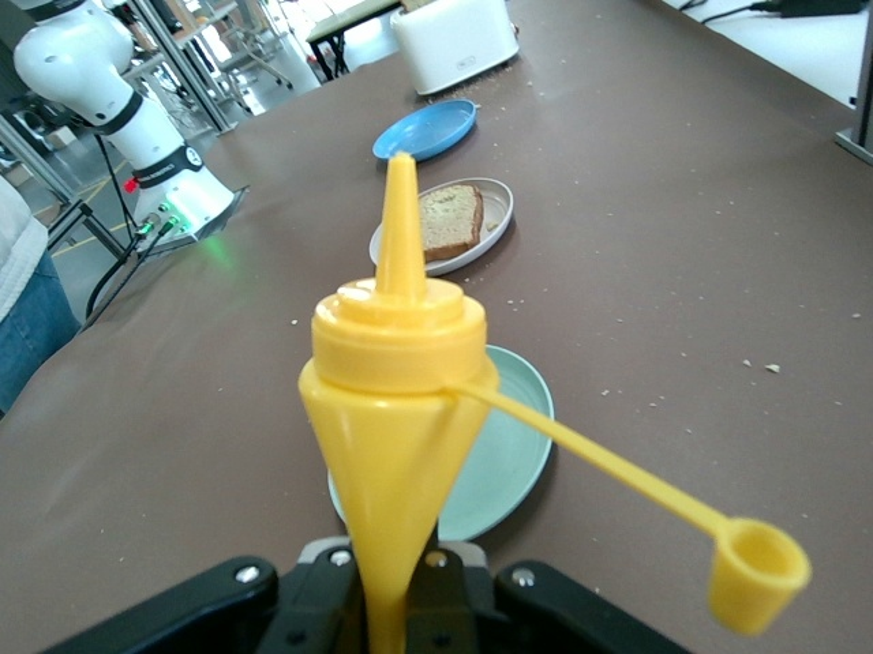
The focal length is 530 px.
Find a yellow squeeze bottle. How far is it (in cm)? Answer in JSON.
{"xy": [398, 337], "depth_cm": 10.3}
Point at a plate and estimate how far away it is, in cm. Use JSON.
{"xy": [501, 470], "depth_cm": 41.2}
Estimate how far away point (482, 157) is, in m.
0.831
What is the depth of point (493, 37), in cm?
105.0
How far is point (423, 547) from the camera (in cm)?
11.8
